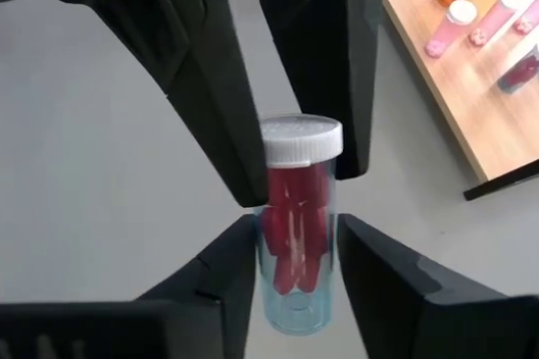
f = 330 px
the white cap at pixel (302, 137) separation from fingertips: 0.04 m
